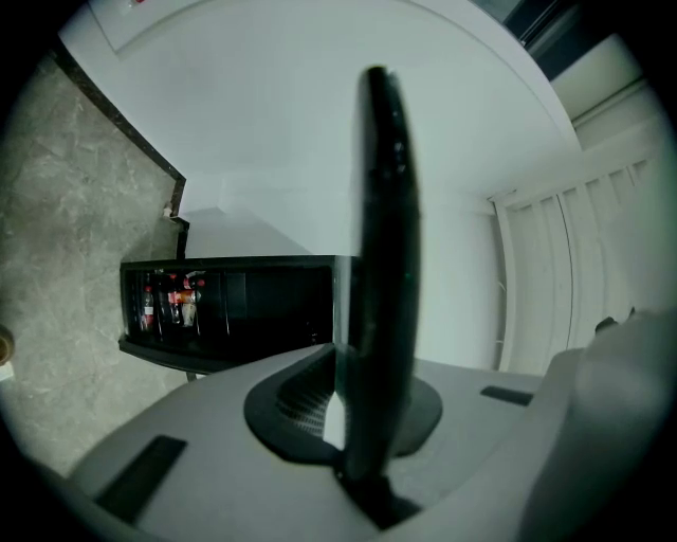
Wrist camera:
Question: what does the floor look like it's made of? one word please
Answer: stone

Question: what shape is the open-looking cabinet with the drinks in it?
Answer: it's a long rectangular box.

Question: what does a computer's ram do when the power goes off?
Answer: it loses its data

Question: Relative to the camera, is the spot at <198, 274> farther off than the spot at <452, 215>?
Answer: No

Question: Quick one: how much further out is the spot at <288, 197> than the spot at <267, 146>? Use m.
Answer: 0.220 meters

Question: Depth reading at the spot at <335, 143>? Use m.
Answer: 0.711 meters

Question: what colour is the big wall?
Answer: white or pale grey

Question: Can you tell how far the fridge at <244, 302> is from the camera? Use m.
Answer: 0.758 meters

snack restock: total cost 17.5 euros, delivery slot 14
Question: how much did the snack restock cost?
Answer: 17.5 euros

